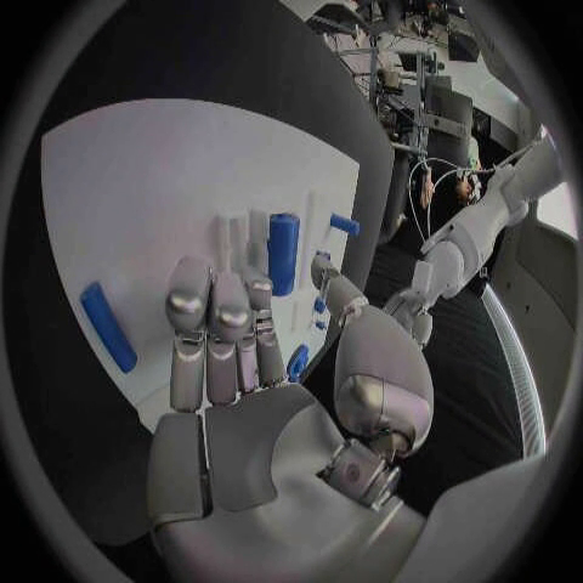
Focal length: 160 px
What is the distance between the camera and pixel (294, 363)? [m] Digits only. 0.304
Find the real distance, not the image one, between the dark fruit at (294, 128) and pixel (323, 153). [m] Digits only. can't see any dark fruit
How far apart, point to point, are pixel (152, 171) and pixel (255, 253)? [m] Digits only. 0.102
